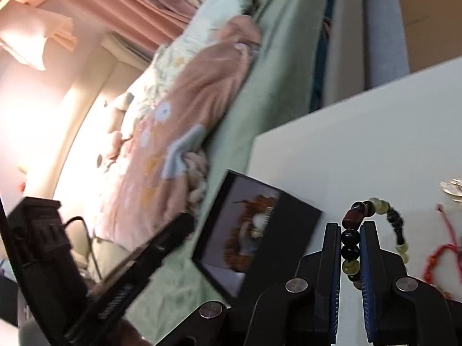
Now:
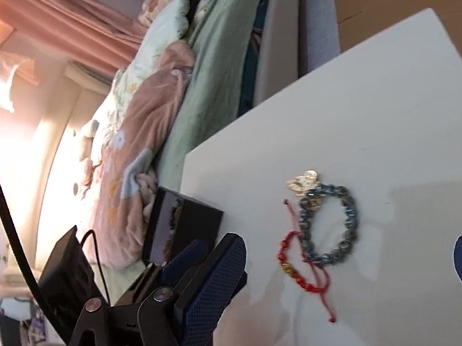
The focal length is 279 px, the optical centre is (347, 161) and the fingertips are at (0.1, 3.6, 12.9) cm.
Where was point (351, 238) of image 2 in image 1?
out of view
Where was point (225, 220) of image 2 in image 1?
[326, 221]
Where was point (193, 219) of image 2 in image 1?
[286, 214]
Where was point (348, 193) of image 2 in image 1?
out of view
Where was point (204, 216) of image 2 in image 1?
[299, 213]
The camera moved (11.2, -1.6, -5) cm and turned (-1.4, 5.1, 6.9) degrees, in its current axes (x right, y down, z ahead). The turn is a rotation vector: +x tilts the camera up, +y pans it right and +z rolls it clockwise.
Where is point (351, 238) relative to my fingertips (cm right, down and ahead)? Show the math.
In image 1: out of view, so can't triangulate
Estimated depth ≈ 21.1 cm
Right of the camera ≈ 0.3 cm
Down from the camera ≈ 6.0 cm
Offset = (right, down, depth) - fingertips = (0.3, 6.0, 21.1) - (0.1, 3.6, 12.9) = (0.2, 2.4, 8.2) cm
Between the fingers? no
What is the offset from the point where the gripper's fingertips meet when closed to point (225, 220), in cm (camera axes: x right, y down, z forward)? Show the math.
In image 1: (326, 221)
Lens distortion: too large to triangulate
Estimated depth ≈ 31.0 cm
Right of the camera ≈ -14.8 cm
Down from the camera ≈ 7.2 cm
Offset = (right, down, depth) - fingertips = (-14.8, 7.2, 31.0) - (0.1, 3.6, 12.9) = (-14.9, 3.6, 18.1) cm
Between the fingers? no
